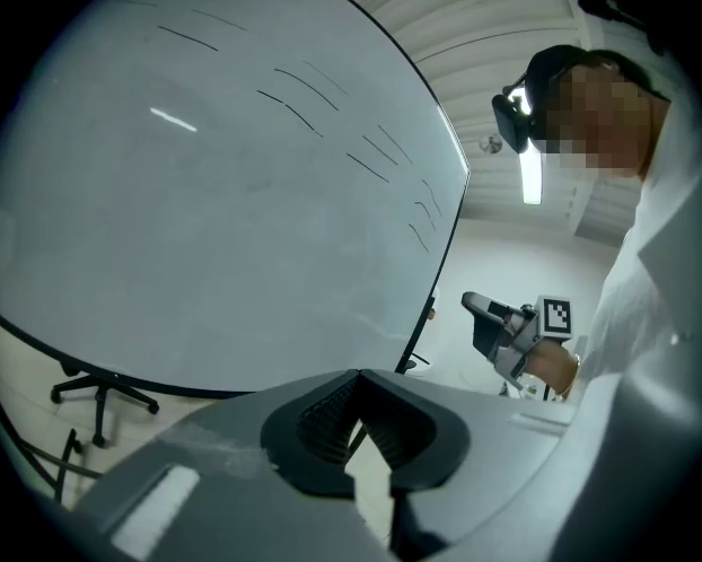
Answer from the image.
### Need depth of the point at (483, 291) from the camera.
177.8 cm

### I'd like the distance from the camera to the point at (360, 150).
25.9 cm

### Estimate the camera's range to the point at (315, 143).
21.2 cm

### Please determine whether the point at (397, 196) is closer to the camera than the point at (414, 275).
yep

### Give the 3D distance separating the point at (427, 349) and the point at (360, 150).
224.1 cm

